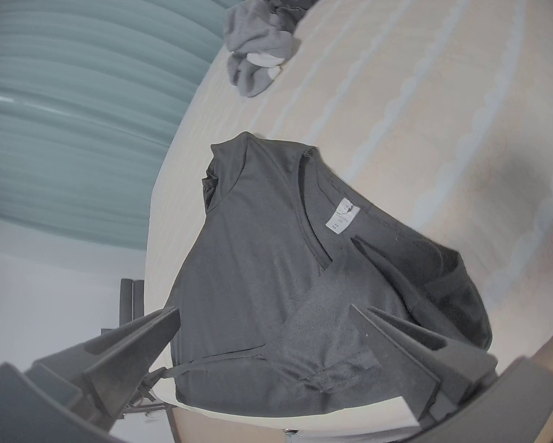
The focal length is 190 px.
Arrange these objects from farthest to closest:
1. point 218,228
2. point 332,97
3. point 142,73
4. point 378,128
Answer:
point 142,73
point 218,228
point 332,97
point 378,128

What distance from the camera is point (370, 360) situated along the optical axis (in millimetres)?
120

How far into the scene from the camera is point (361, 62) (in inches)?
6.84

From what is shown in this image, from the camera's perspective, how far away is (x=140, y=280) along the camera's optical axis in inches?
76.95

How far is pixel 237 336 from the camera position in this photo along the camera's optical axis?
0.810ft

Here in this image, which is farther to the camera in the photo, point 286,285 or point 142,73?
point 142,73

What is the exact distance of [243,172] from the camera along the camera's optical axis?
0.996 ft

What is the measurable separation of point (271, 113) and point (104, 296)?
2.72 metres

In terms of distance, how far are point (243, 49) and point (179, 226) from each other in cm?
51.7

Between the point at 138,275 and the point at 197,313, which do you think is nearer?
the point at 197,313

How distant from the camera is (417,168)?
130 millimetres

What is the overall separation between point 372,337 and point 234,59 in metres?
0.53

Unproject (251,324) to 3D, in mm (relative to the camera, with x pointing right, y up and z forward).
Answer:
(-32, -139, 231)

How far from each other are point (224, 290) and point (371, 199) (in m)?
0.25

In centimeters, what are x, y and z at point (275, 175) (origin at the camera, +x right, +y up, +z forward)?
(0.0, 6.1, 24.4)

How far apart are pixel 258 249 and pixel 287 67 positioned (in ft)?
1.06

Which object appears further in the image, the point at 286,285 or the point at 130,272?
the point at 130,272

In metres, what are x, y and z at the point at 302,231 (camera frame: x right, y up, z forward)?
(0.029, -0.011, 0.200)

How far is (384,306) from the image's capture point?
0.413ft

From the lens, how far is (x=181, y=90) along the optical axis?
1169 mm

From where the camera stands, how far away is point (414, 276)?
11.7cm

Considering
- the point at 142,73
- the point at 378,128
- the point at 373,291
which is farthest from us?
the point at 142,73

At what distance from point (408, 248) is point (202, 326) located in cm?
36.8
